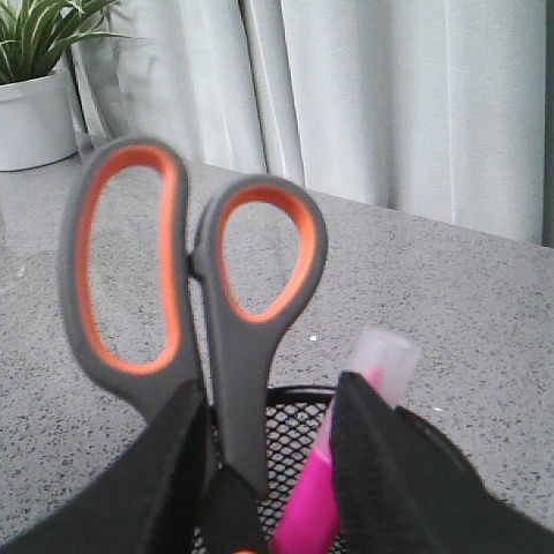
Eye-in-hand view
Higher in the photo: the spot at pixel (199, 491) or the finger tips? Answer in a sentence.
In the photo, the finger tips appear higher than the spot at pixel (199, 491).
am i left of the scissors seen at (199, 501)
no
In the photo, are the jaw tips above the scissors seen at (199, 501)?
Yes.
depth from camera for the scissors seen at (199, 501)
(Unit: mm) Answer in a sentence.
That's 97 mm.
